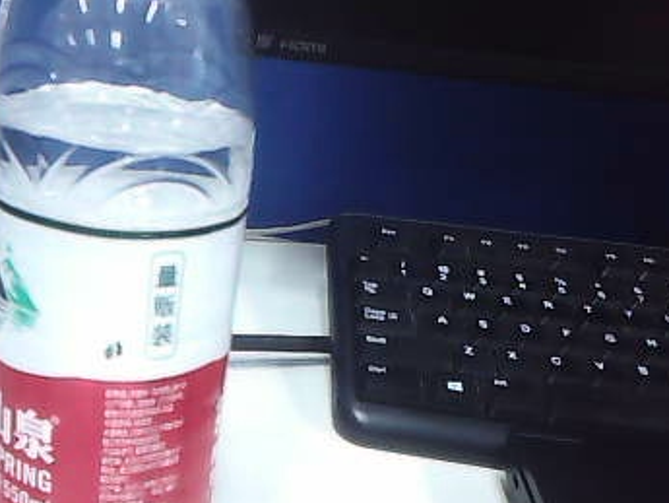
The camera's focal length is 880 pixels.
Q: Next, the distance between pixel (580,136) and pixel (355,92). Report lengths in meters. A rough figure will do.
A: 0.14
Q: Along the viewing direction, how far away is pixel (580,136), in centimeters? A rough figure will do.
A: 57
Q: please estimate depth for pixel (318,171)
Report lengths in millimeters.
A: 577
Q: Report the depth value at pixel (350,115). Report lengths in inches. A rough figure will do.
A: 22
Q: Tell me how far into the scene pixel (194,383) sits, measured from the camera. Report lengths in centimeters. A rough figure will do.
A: 21
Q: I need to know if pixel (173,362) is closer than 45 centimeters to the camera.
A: yes
